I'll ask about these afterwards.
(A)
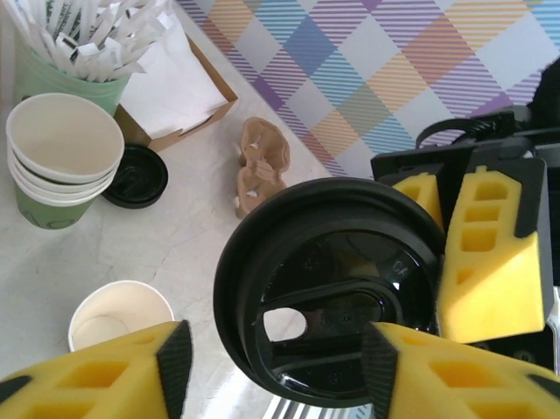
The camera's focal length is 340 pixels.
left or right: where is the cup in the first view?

left

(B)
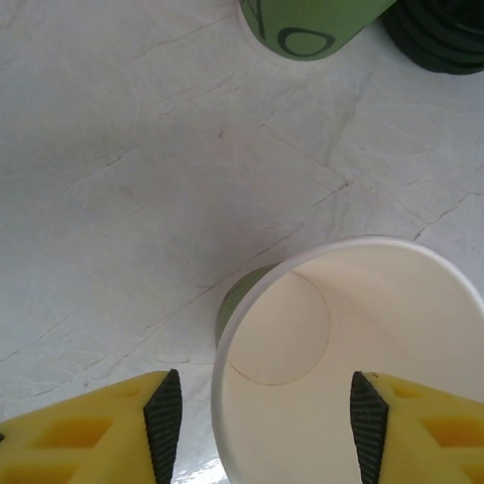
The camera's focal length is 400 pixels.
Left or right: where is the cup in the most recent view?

right

